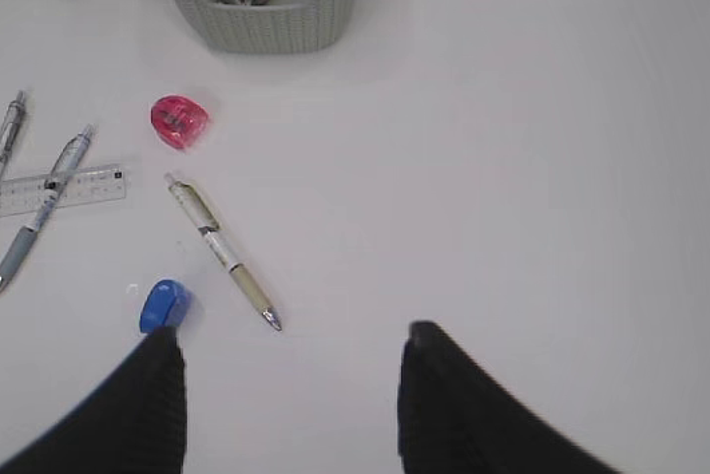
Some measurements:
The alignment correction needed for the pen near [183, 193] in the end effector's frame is 73 millimetres left and 123 millimetres down.
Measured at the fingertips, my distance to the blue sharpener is 328 millimetres.
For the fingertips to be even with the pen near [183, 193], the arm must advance 355 millimetres.
